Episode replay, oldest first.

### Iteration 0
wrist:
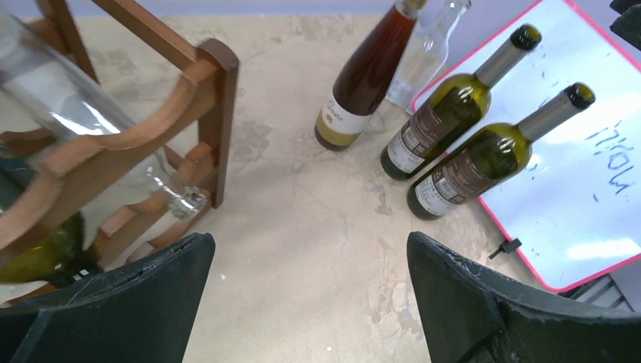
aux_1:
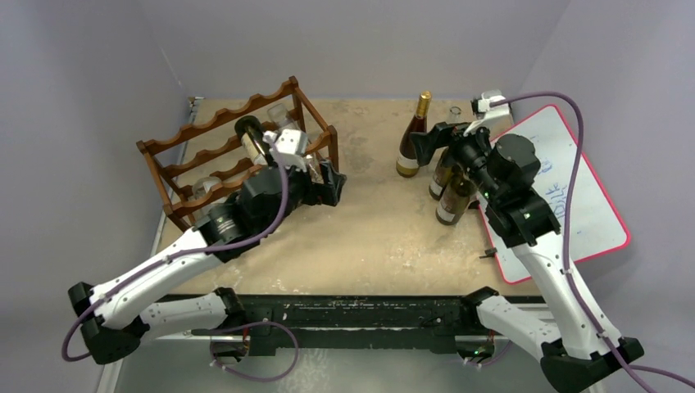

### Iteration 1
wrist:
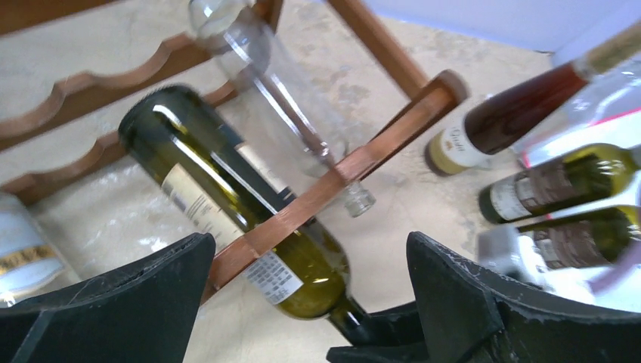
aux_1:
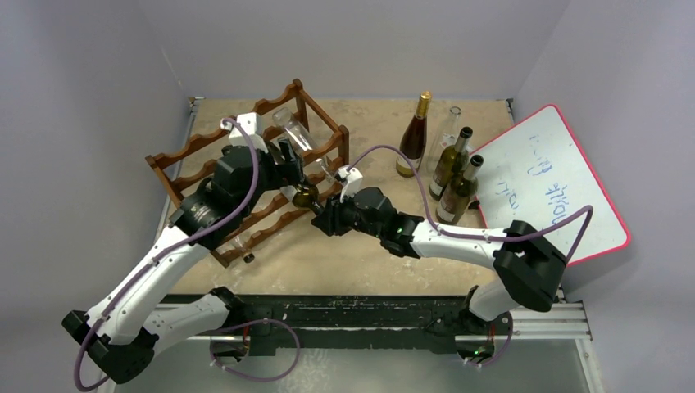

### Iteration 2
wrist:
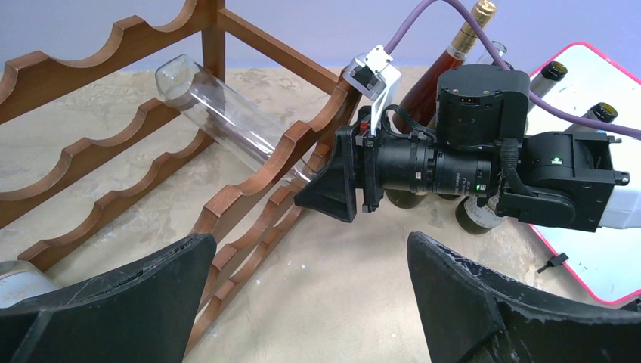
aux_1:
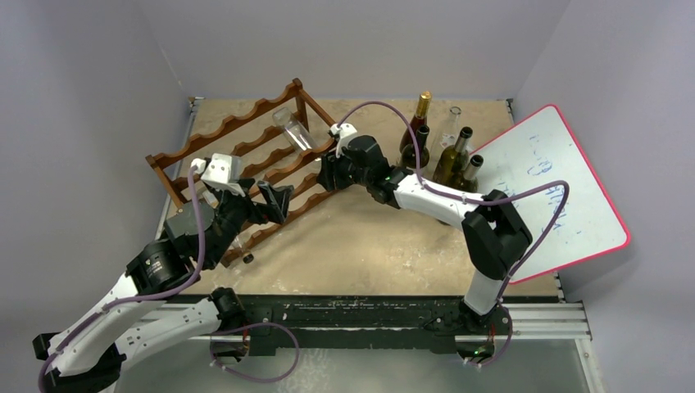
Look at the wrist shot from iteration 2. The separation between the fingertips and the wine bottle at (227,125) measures 11.0 inches.
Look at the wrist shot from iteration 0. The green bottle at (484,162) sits 16.0 inches from the camera.
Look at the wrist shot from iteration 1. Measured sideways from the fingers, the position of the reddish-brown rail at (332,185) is 0.5 inches right.
